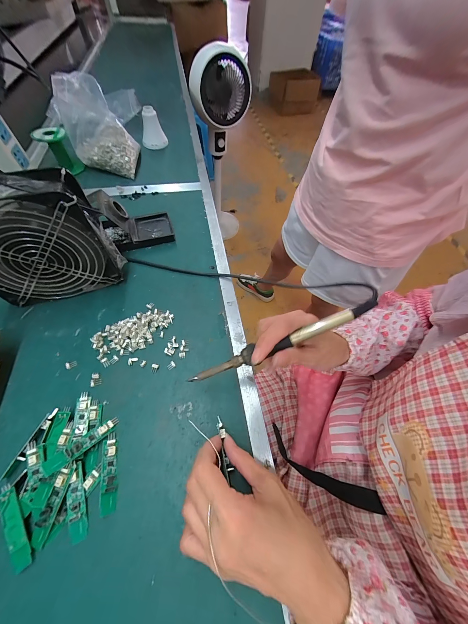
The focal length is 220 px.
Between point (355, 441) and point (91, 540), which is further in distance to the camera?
point (355, 441)

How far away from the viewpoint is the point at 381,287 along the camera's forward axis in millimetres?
540

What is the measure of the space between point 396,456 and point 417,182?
1.361ft

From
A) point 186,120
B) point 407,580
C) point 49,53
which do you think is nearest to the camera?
point 407,580

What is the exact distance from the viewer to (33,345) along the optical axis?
29.6 centimetres

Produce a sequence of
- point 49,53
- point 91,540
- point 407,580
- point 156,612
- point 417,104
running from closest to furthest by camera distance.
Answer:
point 156,612 < point 91,540 < point 407,580 < point 417,104 < point 49,53

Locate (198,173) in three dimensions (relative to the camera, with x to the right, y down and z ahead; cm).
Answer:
(-8.2, -32.3, 52.0)

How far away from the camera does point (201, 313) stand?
332 millimetres

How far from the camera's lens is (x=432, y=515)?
179mm

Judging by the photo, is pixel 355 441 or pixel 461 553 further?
pixel 355 441

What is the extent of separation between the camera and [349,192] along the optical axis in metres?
0.43

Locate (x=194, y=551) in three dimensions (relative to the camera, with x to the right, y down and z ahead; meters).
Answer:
(-0.032, 0.194, 0.181)

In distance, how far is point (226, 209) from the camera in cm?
159.7

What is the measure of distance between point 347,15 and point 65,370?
66.8cm

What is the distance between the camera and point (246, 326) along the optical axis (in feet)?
3.75

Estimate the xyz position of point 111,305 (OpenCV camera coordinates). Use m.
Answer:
(-0.181, -0.010, 0.329)

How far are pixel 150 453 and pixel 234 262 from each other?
131.5 cm

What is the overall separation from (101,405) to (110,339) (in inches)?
3.25

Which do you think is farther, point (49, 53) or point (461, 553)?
point (49, 53)

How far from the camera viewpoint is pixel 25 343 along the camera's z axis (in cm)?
29.6

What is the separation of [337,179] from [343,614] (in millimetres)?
560

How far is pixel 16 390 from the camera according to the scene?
0.874 ft

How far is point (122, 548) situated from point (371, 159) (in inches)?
24.00
